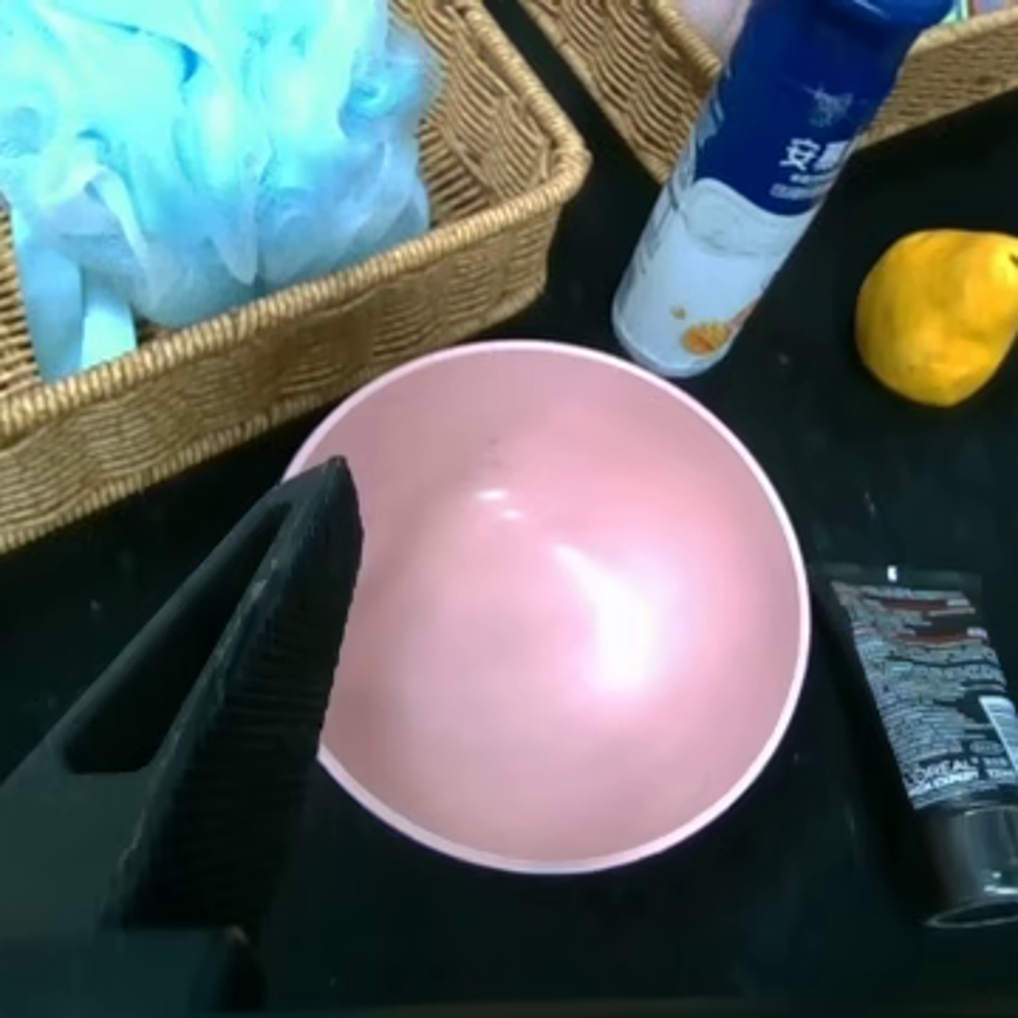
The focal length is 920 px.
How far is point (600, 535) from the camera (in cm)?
30.9
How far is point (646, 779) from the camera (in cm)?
25.9
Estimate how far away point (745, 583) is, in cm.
28.1
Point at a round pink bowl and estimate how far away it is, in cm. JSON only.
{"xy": [572, 663], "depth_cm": 29.8}
